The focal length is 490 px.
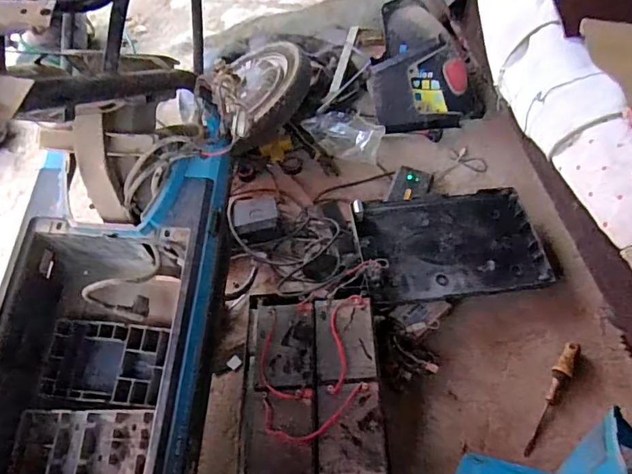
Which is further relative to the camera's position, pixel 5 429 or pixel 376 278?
pixel 376 278

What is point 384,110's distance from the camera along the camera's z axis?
1.22 metres

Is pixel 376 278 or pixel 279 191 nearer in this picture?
pixel 376 278

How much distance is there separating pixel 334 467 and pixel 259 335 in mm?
239

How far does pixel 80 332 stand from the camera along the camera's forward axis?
2.563 feet

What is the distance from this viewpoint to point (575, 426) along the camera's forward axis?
767 millimetres

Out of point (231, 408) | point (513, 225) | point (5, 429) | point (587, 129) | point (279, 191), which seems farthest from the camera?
point (279, 191)

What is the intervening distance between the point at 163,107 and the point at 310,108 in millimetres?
419

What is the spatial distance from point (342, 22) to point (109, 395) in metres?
1.22

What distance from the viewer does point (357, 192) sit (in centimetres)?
108.6

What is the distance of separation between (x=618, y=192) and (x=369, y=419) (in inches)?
18.68

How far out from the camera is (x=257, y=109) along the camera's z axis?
1072mm

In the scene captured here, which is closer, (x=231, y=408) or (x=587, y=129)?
(x=587, y=129)

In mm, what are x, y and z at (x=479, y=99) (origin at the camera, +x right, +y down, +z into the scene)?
(427, -361, 1274)

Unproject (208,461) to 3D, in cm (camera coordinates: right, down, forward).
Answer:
(-17.4, 36.4, 79.5)

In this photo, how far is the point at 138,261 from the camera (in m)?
0.80

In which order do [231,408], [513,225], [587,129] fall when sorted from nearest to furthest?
[587,129] → [231,408] → [513,225]

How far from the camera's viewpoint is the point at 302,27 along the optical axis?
1.50 metres

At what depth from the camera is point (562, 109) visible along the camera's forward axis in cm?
79.1

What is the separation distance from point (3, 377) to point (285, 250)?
535 mm

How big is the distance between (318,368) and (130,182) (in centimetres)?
39.5

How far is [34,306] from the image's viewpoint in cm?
73.0

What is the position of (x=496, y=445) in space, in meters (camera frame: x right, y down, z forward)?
(0.284, 0.329, 0.767)
